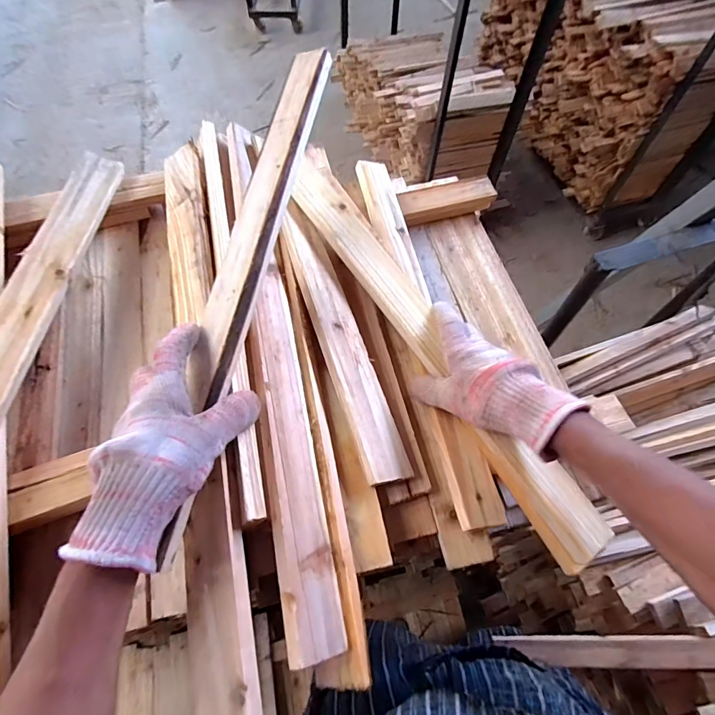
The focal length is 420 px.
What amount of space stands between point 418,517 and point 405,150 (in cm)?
213.9

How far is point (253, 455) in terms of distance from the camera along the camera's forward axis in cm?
33.1

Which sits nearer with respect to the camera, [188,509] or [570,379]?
[188,509]

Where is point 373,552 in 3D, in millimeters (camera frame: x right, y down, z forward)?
(13, 159, 344)

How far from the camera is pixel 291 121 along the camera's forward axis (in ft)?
1.32

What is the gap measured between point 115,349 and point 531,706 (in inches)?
20.13

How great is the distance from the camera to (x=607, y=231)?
238.4 cm

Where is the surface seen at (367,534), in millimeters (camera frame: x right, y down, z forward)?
(8, 147, 349)

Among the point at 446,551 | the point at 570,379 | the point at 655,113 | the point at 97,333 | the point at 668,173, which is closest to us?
the point at 446,551

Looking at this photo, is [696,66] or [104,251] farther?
[696,66]

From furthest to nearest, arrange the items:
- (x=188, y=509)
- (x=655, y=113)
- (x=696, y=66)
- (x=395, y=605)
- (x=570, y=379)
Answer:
(x=655, y=113) > (x=696, y=66) > (x=395, y=605) > (x=570, y=379) > (x=188, y=509)

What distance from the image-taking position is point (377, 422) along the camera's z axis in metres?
0.39

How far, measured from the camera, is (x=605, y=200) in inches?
86.96

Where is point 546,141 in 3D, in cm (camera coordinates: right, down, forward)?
(107.5, -122.5, 238.2)

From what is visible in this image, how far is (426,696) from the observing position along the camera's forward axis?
0.31 m

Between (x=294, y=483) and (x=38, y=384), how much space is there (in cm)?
29.5

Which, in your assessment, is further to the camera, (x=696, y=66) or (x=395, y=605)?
(x=696, y=66)

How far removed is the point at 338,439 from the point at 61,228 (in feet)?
1.21

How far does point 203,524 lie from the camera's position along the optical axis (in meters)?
0.31

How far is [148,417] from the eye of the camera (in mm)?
284

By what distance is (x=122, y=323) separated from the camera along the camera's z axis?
45.9 cm

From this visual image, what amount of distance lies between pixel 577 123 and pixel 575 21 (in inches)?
17.28

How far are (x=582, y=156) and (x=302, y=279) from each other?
2.32m
